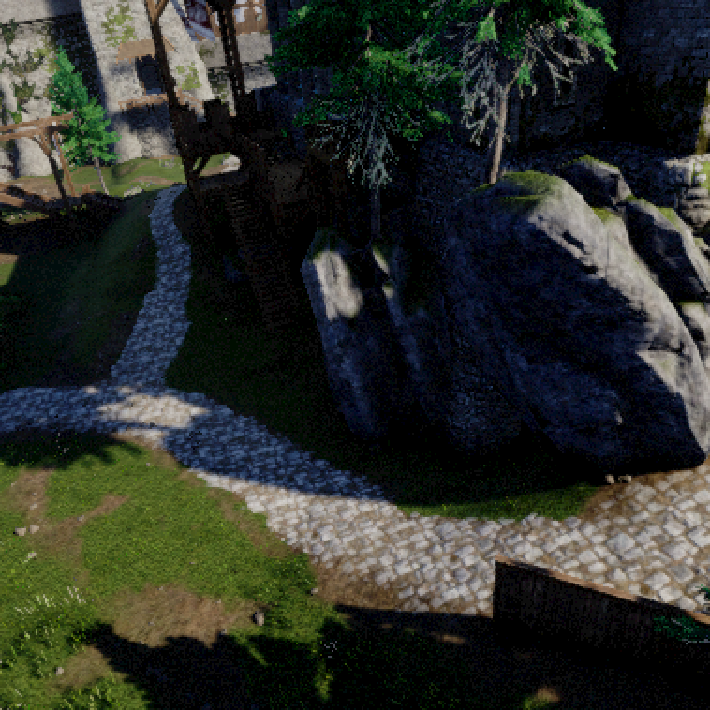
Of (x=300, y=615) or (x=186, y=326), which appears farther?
(x=186, y=326)

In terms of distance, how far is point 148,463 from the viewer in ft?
65.4

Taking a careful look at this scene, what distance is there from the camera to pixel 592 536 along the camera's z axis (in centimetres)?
1355

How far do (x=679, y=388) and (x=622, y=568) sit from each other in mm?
3907

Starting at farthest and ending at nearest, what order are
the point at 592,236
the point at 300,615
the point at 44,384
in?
the point at 44,384
the point at 300,615
the point at 592,236

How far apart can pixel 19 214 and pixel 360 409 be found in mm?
40433

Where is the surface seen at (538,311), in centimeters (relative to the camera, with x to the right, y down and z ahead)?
(393, -87, 1346)

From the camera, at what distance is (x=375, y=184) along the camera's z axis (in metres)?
18.3

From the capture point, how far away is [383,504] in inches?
668

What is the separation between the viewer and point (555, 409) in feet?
46.3

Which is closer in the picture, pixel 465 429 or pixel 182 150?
pixel 465 429

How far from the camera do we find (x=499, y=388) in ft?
54.1

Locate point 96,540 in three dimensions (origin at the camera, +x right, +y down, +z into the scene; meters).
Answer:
(-7.71, 5.55, 16.93)

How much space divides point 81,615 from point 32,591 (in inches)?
77.1

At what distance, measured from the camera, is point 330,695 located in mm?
12397

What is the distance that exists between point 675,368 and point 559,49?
27.6 feet

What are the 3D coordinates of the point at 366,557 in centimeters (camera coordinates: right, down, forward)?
(26, 522, 1505)

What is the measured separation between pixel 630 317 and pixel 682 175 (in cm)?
447

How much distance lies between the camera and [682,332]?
12636 mm

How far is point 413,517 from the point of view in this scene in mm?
16096

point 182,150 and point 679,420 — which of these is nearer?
point 679,420

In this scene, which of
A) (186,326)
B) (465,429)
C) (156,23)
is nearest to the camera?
(465,429)

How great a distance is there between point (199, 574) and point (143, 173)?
164ft
